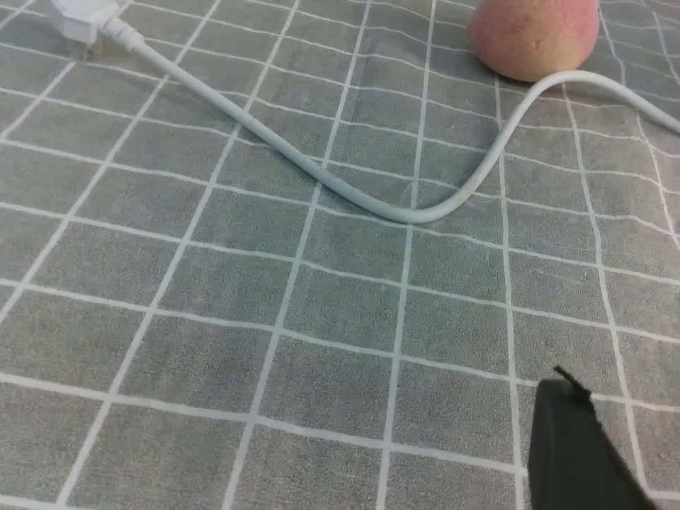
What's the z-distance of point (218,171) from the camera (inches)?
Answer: approximately 11.4 inches
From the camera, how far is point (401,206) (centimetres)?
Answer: approximately 29.7 centimetres
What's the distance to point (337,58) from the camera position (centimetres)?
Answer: approximately 38.4 centimetres
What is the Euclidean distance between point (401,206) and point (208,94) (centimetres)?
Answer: approximately 10.9 centimetres
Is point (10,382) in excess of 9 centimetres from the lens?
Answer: yes
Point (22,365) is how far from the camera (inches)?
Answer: approximately 8.1 inches
